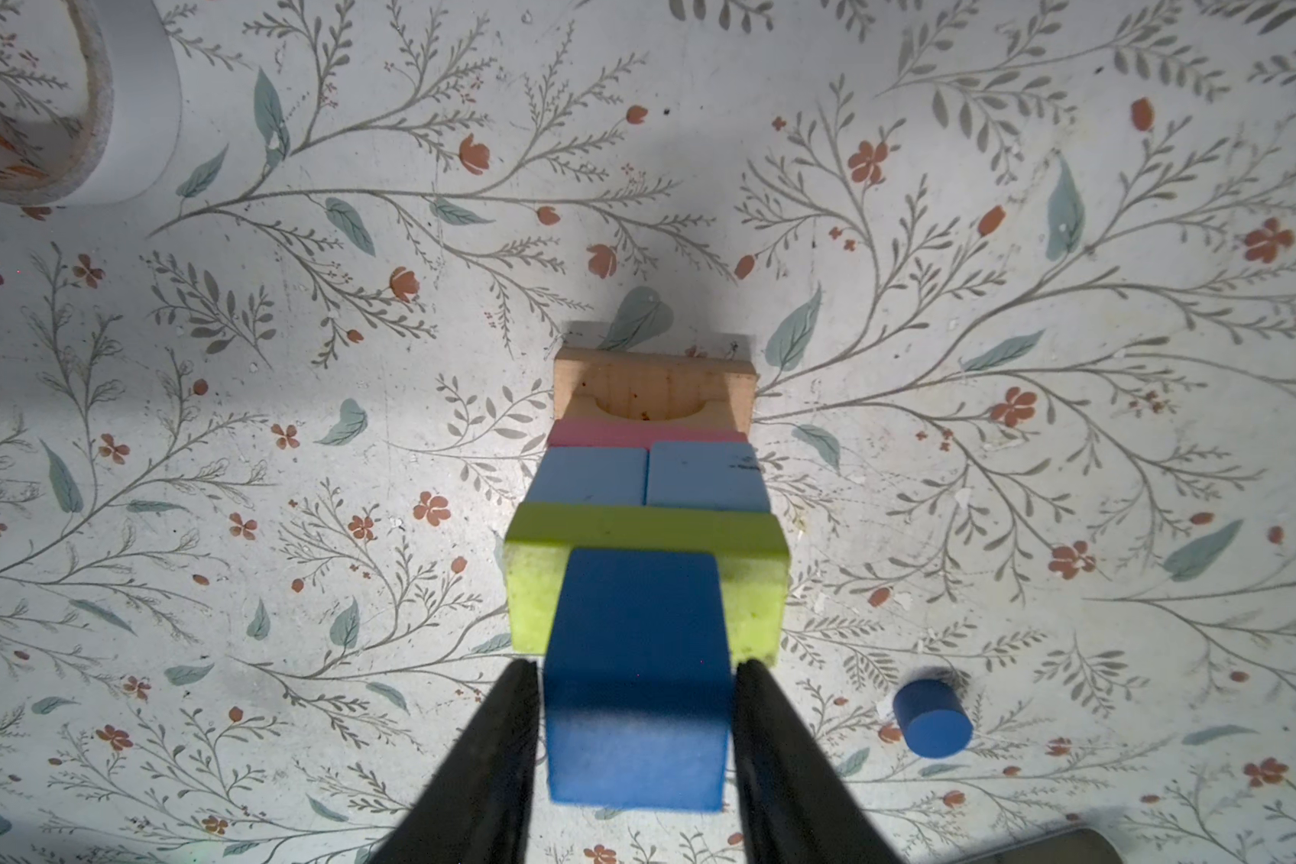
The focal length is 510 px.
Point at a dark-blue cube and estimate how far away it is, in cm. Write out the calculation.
Pixel: (636, 671)
Endpoints: (542, 676), (732, 683)
Size in the image = √((732 − 542)² + (683 − 676)²) = 190 px
Real size ≈ 3.0 cm
Depth = focal length × real size / size in the image = 510 × 3.0 / 190 = 8.1 cm
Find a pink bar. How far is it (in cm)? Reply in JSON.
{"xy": [630, 435], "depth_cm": 15.6}
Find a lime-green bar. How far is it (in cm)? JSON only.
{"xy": [743, 537], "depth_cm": 10.9}
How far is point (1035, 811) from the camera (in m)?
0.269
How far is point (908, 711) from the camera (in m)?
0.239
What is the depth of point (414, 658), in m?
0.262
